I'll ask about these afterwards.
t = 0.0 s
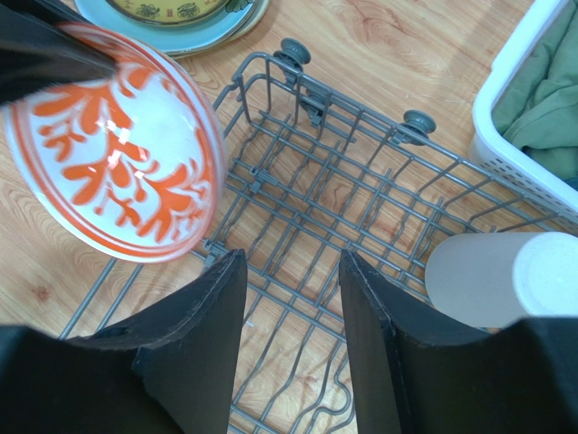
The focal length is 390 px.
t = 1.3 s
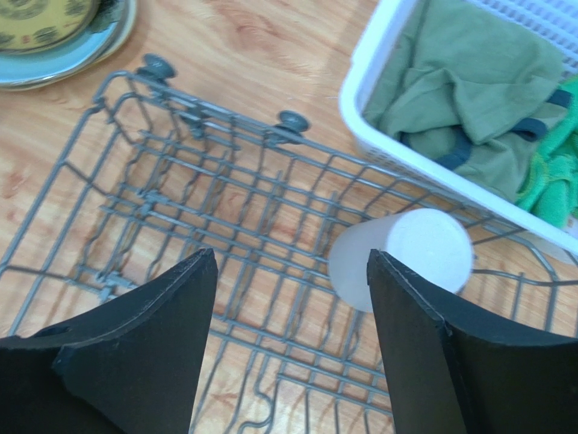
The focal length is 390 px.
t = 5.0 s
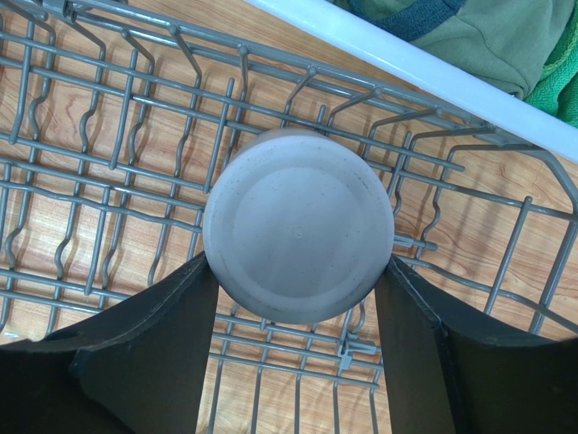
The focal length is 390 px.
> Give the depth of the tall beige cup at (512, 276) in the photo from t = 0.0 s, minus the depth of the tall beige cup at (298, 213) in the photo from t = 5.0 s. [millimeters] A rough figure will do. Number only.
121
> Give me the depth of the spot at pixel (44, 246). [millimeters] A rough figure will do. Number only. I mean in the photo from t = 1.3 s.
360
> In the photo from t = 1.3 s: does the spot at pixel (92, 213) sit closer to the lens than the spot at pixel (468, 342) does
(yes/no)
No.
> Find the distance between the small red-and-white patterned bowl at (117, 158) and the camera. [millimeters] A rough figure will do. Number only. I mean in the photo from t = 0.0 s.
229
